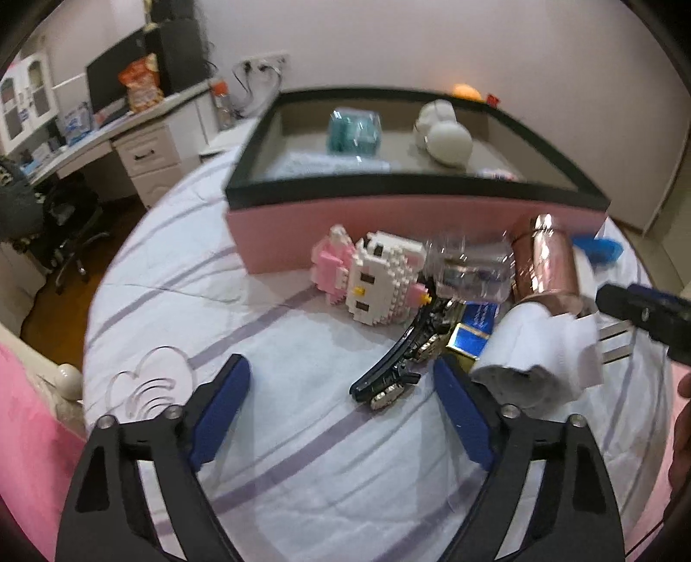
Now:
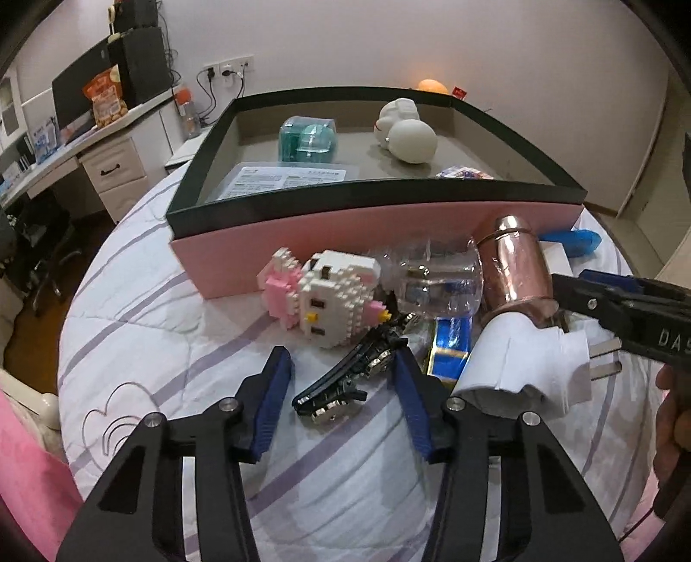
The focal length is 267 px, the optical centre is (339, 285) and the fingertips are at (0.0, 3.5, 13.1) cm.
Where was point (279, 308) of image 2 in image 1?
[327, 282]
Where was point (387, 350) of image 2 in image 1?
[432, 335]
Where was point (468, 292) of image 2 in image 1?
[498, 281]
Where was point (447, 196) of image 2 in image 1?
[486, 192]
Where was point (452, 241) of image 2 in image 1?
[485, 235]
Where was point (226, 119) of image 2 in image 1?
[273, 109]
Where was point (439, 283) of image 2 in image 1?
[473, 271]
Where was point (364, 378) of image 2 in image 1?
[413, 362]
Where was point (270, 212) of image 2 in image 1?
[322, 193]
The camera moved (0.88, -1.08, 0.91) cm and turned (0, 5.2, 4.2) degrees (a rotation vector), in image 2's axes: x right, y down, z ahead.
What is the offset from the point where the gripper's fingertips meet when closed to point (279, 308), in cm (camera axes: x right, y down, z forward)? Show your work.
In image 1: (327, 282)
Lens distortion: small
With the camera's turn undone = (327, 282) rotated by (0, -5.2, -4.2) degrees = (302, 284)
Disparity in y = 284 − 308 = -24 px
Pixels from centre = 284 − 285 = -1 px
Depth = (focal length × move down − pixels from centre × move ahead) ÷ disparity = (267 × (-1.08) − (-1) × 0.91) ÷ (-24) = (-288.36 − (-0.91)) ÷ (-24) = -287.45 ÷ (-24) = 12.0 cm
Right of the camera = (x − centre x) × depth ÷ focal length = (279 − 339) × 12.0 ÷ 267 = -2.7 cm
Down from the camera = (y − centre y) × depth ÷ focal length = (308 − 285) × 12.0 ÷ 267 = 1.0 cm
From the fingertips = (right, down, depth) − fingertips = (-2.7, 1.0, 12.0) − (0.0, 3.5, 13.1) = (-2.7, -2.5, -1.1) cm
If I closed now, would that point be between the fingertips? no
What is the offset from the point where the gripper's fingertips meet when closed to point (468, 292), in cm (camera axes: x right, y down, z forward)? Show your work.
In image 1: (498, 281)
Lens distortion: too large to triangulate
Depth ≈ 11.3 cm
Right of the camera ≈ 6.0 cm
Down from the camera ≈ 0.3 cm
From the fingertips = (right, down, depth) − fingertips = (6.0, 0.3, 11.3) − (0.0, 3.5, 13.1) = (6.0, -3.2, -1.8) cm
If I closed now, would that point be between the fingertips? no
